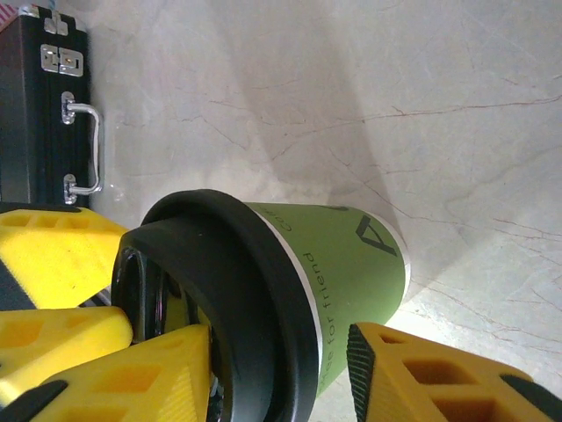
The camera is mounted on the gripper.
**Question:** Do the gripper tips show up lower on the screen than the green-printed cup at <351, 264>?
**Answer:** yes

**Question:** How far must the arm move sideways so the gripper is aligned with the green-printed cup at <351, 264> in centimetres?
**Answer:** right 2.4 cm

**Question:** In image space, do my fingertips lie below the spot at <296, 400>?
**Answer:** no

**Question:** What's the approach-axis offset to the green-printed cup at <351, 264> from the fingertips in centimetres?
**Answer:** 3.2 cm

